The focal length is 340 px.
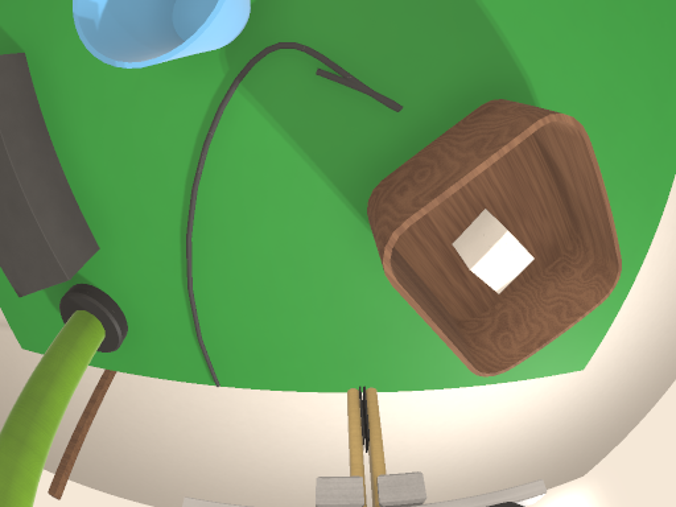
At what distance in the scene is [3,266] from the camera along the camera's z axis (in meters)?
0.220

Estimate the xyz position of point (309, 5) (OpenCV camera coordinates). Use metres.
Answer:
(-0.020, -0.177, 0.197)

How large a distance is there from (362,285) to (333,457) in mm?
2455

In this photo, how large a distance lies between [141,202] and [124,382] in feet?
6.933

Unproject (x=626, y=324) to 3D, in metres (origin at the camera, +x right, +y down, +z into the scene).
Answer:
(2.067, 0.506, 1.775)

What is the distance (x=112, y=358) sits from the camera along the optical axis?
36.0cm

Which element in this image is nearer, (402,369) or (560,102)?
(560,102)

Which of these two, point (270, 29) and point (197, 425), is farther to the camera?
point (197, 425)

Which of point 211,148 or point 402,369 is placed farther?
point 402,369

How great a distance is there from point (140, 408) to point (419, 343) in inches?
92.59

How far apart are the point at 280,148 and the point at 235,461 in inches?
109.43

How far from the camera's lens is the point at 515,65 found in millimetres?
220

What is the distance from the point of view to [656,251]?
1479 mm

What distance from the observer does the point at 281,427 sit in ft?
6.566

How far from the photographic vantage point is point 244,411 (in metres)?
1.903

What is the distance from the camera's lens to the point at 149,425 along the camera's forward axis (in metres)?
2.028

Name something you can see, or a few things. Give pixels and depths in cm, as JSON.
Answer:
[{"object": "cube", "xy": [491, 251], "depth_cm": 25.0}, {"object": "bin", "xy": [528, 202], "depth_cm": 27.8}, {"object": "box", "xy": [34, 193], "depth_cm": 20.2}]

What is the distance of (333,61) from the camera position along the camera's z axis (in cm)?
21.9
